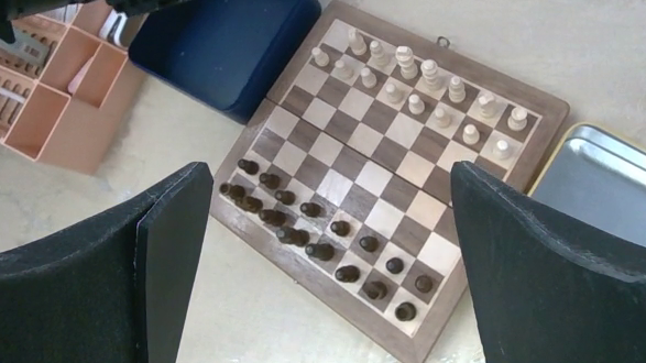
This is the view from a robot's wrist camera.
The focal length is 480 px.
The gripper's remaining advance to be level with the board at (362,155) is 8.0 inches.
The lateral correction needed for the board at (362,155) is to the right.
